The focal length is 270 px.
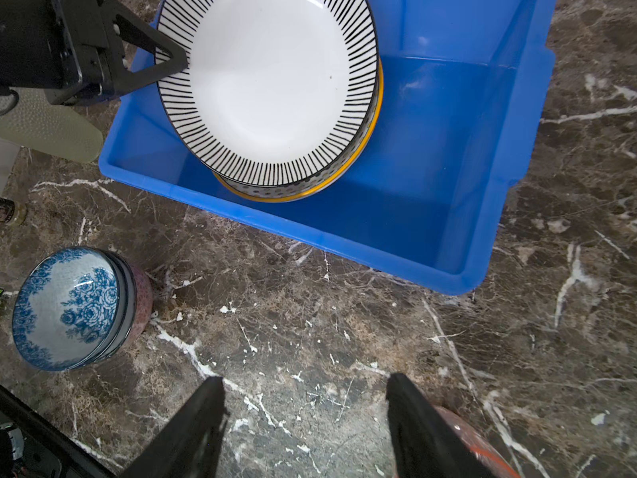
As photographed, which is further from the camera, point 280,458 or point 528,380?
point 280,458

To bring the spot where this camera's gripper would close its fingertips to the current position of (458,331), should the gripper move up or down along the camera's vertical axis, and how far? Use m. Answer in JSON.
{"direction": "down", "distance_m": 0.031}

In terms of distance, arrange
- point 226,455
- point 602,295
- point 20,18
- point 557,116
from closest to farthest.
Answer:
point 20,18 < point 602,295 < point 557,116 < point 226,455

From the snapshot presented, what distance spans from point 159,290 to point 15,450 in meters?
0.27

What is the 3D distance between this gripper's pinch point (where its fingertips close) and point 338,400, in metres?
0.20

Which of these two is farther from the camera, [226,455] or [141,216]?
[141,216]

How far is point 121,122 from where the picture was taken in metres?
0.27

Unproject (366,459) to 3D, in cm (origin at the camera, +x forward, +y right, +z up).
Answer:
(25.6, 4.4, -19.5)

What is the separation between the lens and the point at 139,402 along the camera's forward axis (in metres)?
0.32

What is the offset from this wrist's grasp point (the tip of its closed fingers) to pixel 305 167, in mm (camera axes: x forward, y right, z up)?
(159, -8, 113)

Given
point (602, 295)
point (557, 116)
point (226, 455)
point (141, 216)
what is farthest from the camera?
point (141, 216)

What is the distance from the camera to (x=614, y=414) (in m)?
0.22

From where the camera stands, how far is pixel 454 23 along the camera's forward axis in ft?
0.84

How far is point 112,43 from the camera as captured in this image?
186 millimetres

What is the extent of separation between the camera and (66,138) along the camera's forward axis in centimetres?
36.2

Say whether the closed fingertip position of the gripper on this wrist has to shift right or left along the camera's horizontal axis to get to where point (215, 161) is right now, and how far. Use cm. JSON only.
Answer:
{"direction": "left", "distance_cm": 9.7}

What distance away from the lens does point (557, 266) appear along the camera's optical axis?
24.7cm

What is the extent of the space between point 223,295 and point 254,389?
0.344ft

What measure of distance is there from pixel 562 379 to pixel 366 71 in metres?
0.30

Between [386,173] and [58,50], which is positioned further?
[386,173]

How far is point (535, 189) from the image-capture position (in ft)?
0.85

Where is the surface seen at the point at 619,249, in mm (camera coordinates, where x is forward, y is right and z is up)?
(239, 254, -8)

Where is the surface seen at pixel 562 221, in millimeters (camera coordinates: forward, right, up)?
(252, 219, 15)

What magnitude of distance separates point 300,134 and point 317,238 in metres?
0.12

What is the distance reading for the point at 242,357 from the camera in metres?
0.30

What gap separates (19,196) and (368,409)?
0.64 metres

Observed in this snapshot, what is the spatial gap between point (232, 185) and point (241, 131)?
5.2 cm
